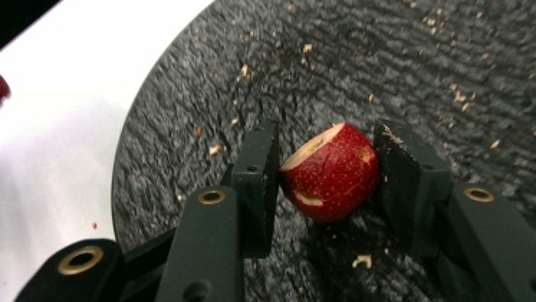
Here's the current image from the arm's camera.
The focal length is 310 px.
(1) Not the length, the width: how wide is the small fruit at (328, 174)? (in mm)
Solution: The physical width of the small fruit at (328, 174) comes out to 28 millimeters.
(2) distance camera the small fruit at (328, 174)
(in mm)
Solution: Seen from the camera, the small fruit at (328, 174) lies at a depth of 86 millimeters.
